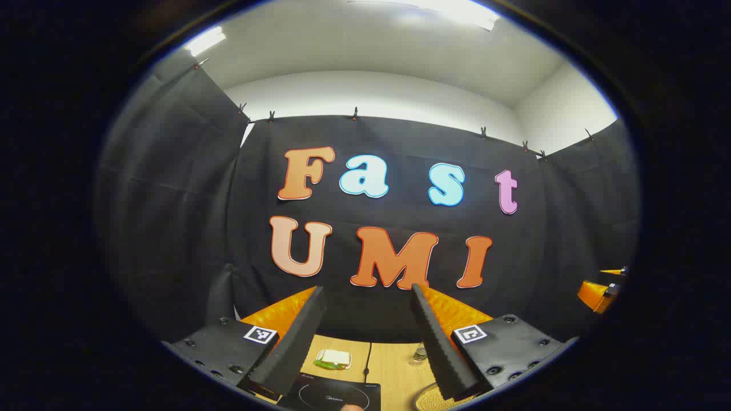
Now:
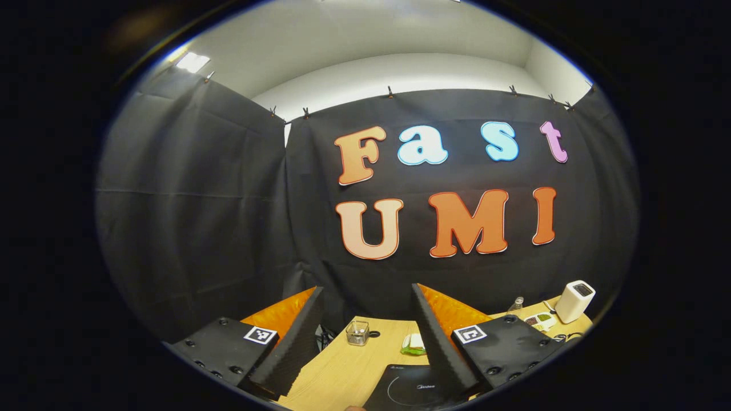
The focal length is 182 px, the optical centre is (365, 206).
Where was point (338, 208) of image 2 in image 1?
[272, 220]
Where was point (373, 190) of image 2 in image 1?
[308, 210]
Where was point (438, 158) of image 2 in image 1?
[377, 192]
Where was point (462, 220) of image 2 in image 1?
[386, 256]
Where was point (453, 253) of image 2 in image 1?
[373, 284]
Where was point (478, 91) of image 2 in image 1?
[444, 129]
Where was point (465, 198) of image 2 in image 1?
[393, 236]
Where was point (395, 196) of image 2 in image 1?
[326, 221]
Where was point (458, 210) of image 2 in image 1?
[384, 246]
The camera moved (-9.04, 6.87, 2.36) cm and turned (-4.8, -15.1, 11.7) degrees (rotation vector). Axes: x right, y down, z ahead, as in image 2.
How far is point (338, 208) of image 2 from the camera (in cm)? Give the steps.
In image 1: (272, 220)
Lens distortion: too large to triangulate
Estimated depth: about 93.8 cm
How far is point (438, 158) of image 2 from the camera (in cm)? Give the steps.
In image 1: (377, 192)
Lens distortion: too large to triangulate
Estimated depth: about 76.3 cm
